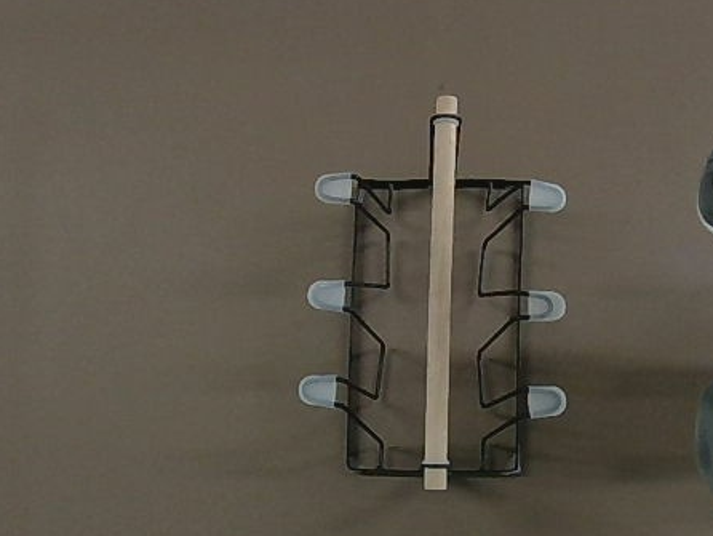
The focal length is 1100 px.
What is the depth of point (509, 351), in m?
0.85
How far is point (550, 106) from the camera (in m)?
0.88
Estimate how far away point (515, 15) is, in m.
0.89
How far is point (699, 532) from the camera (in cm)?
84.2
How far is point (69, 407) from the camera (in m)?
0.85
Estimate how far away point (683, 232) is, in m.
0.87
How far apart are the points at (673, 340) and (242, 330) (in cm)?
33.6
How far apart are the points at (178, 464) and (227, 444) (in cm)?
4.1
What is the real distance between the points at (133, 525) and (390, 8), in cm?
45.7
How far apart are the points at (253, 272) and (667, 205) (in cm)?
33.2
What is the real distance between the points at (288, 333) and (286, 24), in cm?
25.1
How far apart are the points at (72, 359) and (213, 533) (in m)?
0.17
